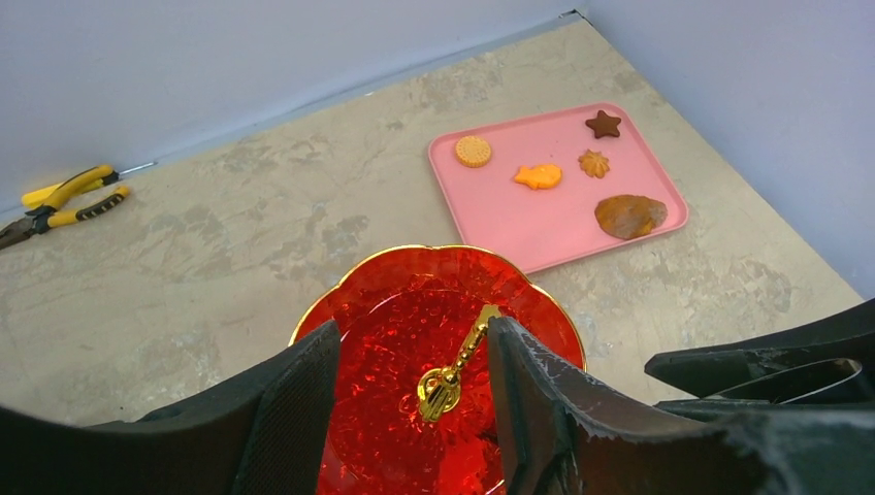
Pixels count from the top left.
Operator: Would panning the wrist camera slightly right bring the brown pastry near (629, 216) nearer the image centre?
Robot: Yes
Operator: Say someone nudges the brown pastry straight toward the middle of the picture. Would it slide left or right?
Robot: Left
